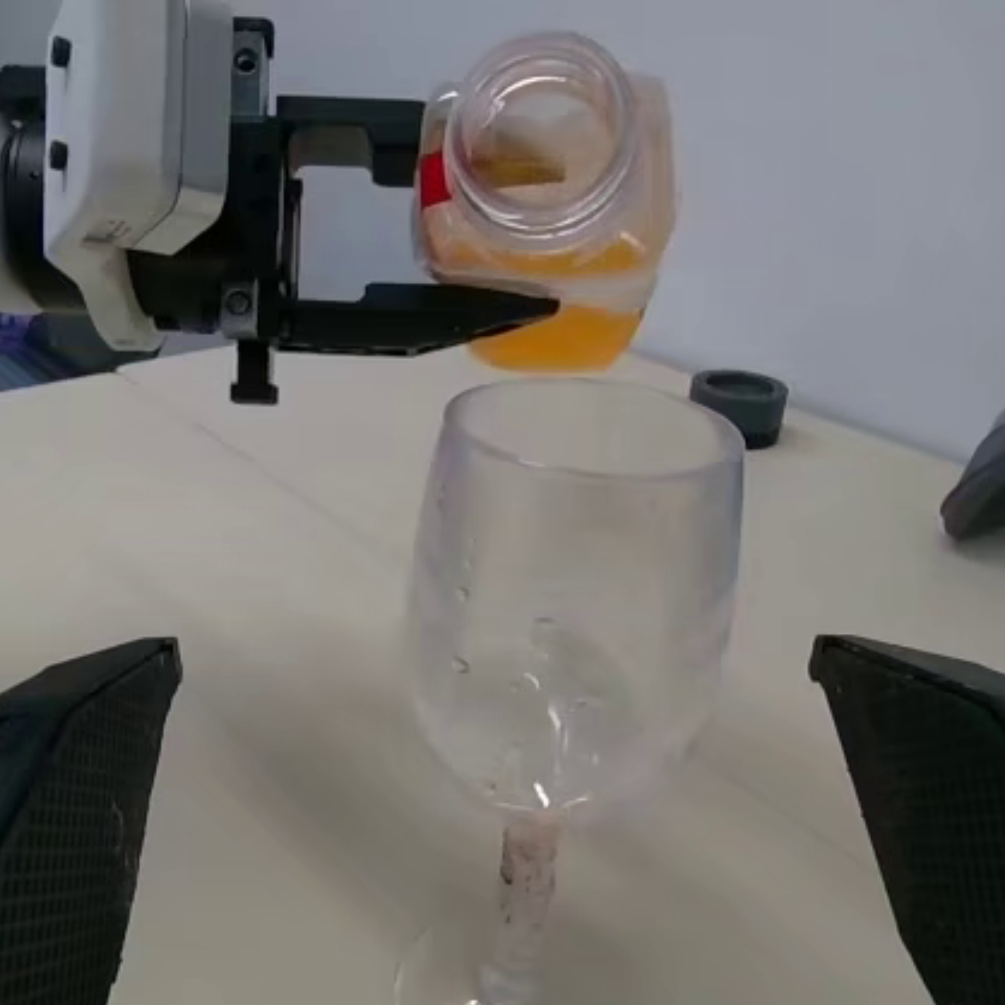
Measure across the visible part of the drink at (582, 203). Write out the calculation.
Actual size ≈ 5.6 cm
Opposite edges: (418, 196), (673, 208)
Size in pixels = √((673 - 418)² + (208 - 196)²) = 255 px
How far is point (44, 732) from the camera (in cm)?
7.3
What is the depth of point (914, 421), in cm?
60.6
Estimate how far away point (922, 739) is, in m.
0.083
